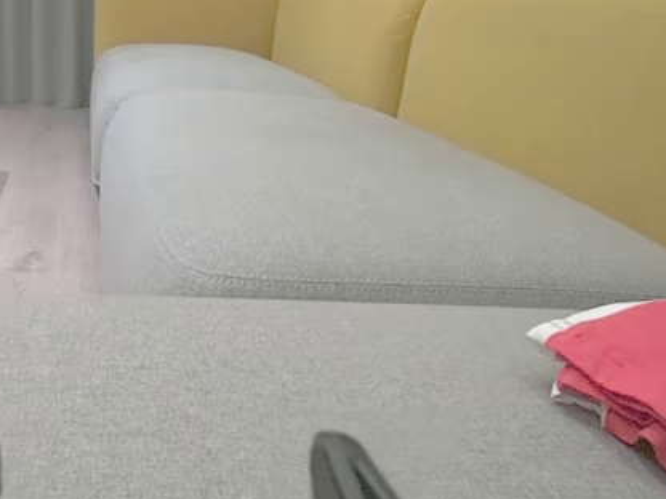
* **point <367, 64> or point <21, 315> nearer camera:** point <21, 315>
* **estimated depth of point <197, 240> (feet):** 2.4
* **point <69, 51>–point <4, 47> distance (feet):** 1.0
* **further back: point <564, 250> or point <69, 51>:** point <69, 51>
